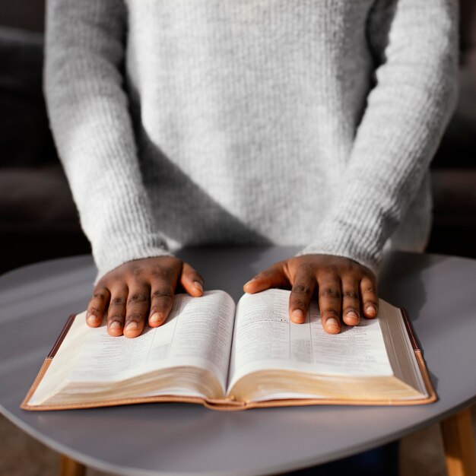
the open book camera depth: 803 millimeters
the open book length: 315 millimeters
